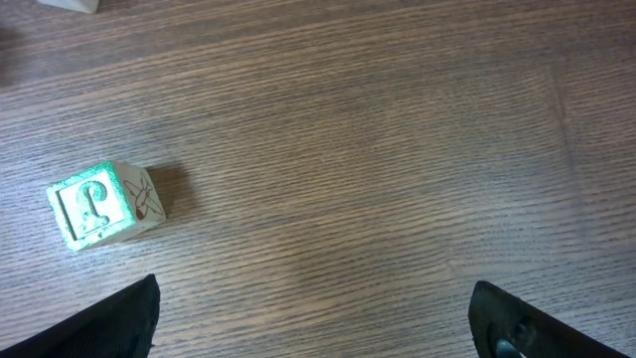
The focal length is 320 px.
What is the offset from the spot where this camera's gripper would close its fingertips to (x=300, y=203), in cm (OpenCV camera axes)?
(-0.7, -2.2, 6.9)

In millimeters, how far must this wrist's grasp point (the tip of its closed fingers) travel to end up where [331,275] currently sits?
69

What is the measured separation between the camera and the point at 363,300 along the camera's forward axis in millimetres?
161

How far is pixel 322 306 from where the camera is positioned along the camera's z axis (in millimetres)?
160

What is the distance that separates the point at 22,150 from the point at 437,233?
0.711 ft

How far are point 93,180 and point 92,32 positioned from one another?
90mm

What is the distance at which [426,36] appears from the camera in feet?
0.569

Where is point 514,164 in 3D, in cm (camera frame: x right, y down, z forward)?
(10.5, -0.7, 16.9)

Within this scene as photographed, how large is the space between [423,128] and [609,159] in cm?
10.1

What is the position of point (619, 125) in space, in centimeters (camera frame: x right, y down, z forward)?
(16.4, -2.8, 17.2)

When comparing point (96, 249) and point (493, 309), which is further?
point (96, 249)

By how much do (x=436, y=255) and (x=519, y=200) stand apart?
5.3 centimetres

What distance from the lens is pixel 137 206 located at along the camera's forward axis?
0.456 feet

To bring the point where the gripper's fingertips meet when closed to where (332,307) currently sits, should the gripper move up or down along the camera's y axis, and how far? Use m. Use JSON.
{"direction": "down", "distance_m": 0.030}

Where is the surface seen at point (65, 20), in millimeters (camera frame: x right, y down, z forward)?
(-133, -84, 170)

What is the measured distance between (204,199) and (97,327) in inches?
3.85

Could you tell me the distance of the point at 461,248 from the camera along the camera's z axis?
0.539 ft

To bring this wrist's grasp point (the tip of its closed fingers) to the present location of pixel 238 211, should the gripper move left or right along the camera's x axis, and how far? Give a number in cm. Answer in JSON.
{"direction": "left", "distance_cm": 3.9}

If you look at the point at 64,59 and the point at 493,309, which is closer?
the point at 493,309

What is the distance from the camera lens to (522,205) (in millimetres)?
167

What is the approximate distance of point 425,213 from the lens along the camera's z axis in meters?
0.165

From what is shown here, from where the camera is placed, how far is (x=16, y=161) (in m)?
0.163

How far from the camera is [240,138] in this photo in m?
0.166

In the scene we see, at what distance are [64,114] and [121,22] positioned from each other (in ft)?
0.188
